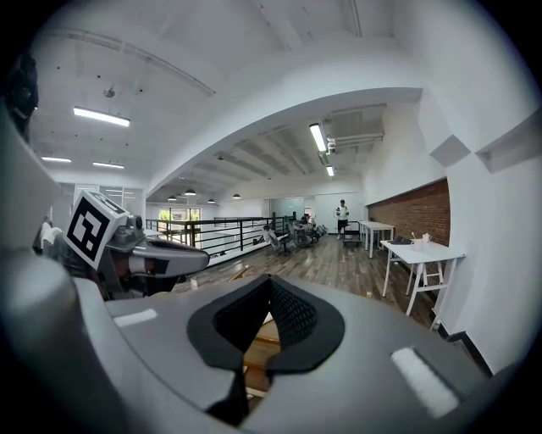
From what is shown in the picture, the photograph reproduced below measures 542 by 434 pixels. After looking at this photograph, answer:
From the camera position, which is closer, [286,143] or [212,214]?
[286,143]

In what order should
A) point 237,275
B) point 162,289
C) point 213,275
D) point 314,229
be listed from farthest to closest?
point 314,229 > point 213,275 > point 237,275 > point 162,289

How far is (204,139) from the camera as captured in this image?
71.41 inches

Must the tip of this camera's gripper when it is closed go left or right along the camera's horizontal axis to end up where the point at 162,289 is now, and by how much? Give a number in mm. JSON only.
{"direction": "left", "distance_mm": 156}

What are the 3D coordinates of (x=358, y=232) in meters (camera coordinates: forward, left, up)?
(3.595, -2.808, -0.658)

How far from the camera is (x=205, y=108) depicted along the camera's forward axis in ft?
6.329

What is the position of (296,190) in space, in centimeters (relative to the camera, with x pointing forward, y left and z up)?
(561.4, -117.0, 97.7)

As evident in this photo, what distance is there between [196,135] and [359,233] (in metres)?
5.019

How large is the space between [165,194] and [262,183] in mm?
4483

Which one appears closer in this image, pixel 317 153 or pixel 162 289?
pixel 162 289

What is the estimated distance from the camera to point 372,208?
4249 mm

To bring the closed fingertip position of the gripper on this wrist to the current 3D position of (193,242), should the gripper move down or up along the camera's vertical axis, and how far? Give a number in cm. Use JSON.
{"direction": "down", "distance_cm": 56.3}

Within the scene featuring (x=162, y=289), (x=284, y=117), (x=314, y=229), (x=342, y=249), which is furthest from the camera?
(x=314, y=229)

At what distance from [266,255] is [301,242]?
133.1 centimetres

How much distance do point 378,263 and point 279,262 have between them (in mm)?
2256

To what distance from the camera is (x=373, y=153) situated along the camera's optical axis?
2.956 m

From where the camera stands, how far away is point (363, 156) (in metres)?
3.682

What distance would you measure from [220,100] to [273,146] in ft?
7.629

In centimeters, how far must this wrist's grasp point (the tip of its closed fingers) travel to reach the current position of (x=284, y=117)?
153.2

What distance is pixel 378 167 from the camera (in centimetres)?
271.6

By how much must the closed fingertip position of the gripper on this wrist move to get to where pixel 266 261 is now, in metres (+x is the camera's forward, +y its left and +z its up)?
(2.809, 0.095, -1.117)

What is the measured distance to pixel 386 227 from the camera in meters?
2.381

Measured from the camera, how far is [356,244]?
3860 mm

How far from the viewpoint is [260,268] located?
8.291 feet

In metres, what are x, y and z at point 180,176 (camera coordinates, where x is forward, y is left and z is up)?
(4.898, 3.983, 1.568)

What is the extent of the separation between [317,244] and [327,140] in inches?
132.46

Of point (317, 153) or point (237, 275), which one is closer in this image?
point (237, 275)
